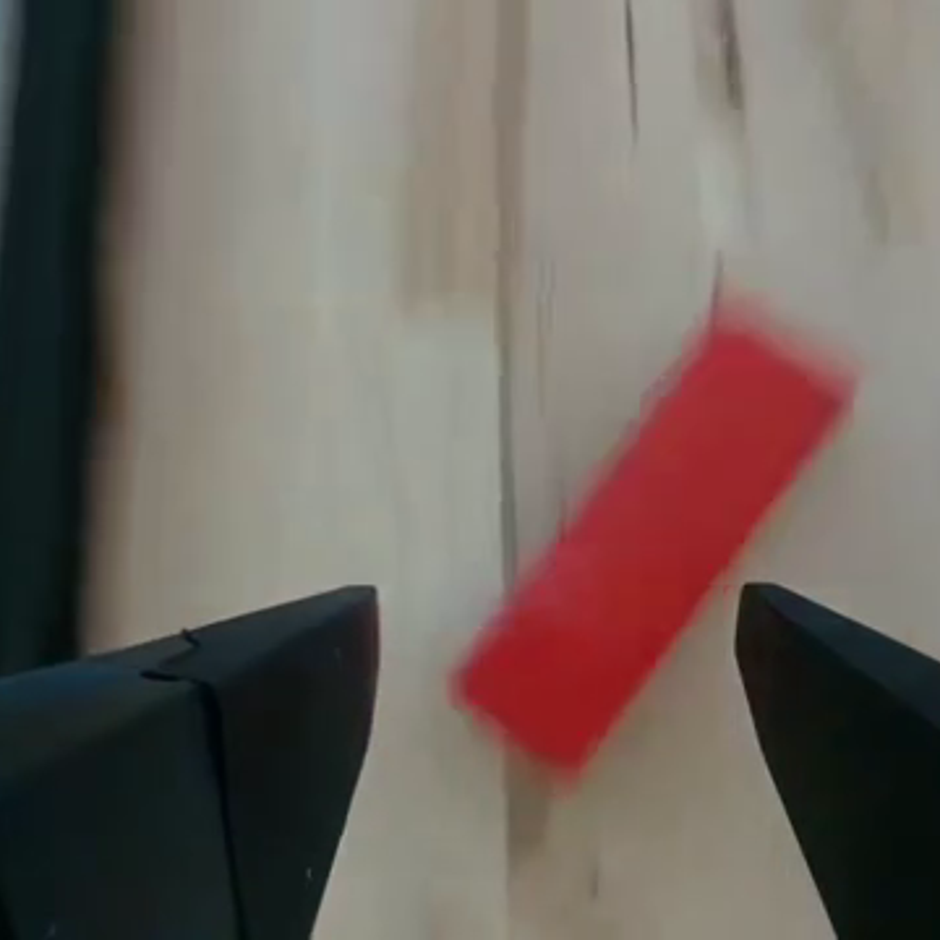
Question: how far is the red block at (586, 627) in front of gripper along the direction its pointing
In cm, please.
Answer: About 3.9 centimetres along the axis.

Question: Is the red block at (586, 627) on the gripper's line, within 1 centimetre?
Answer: no

